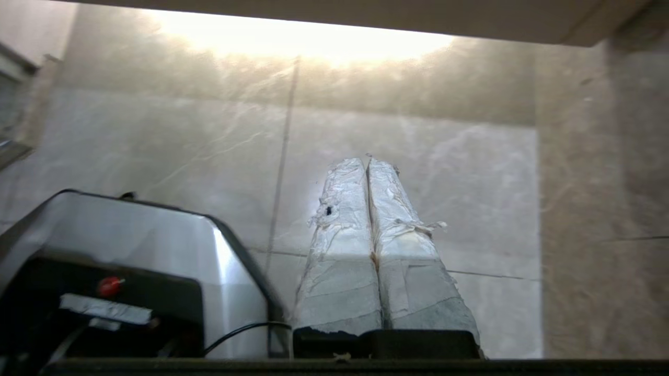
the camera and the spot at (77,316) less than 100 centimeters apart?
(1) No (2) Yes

2

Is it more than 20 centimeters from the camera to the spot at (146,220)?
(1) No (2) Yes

2

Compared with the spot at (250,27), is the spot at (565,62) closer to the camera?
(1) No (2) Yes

2

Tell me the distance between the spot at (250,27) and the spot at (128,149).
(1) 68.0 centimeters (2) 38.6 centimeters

2

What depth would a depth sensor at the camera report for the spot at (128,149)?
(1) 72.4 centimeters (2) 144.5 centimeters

1

